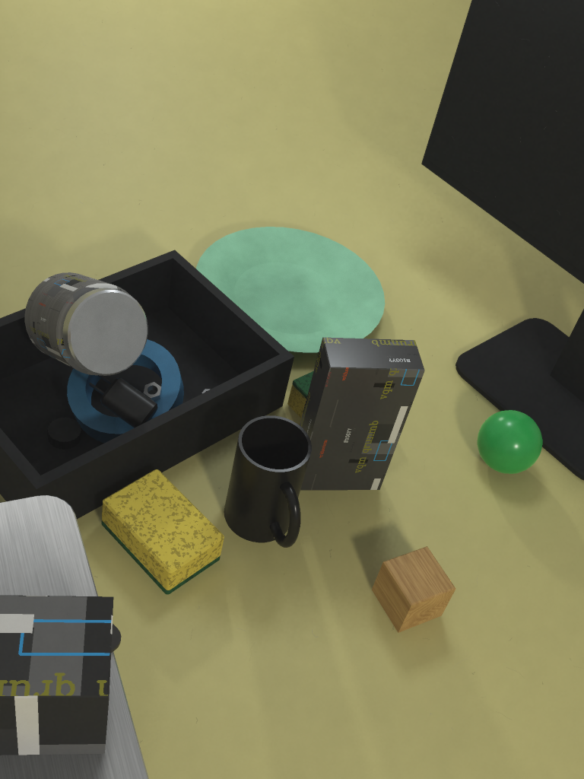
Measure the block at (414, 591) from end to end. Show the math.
Physical span: about 6.7 cm
Endpoints: (394, 557), (431, 618)
Span in pixels = sqrt((431 - 394)^2 + (618 - 557)^2) = 71 px
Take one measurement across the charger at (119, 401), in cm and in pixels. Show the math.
Physical span: about 3.0 cm
Endpoints: (112, 411), (131, 385)
Span in pixels = sqrt((131 - 112)^2 + (411 - 385)^2) = 32 px
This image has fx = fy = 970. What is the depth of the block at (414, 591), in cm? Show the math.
Distance = focal length * physical span / span in pixels = 970 * 6.7 / 71 = 91.5 cm
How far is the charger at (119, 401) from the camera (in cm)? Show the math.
Distance = focal length * physical span / span in pixels = 970 * 3.0 / 32 = 90.9 cm
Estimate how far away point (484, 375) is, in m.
1.113
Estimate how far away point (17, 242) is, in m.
1.151
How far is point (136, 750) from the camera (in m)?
0.607
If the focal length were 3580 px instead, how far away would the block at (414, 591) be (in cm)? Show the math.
Distance = focal length * physical span / span in pixels = 3580 * 6.7 / 71 = 337.8 cm
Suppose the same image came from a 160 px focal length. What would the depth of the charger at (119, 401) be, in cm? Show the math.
Distance = focal length * physical span / span in pixels = 160 * 3.0 / 32 = 15.0 cm
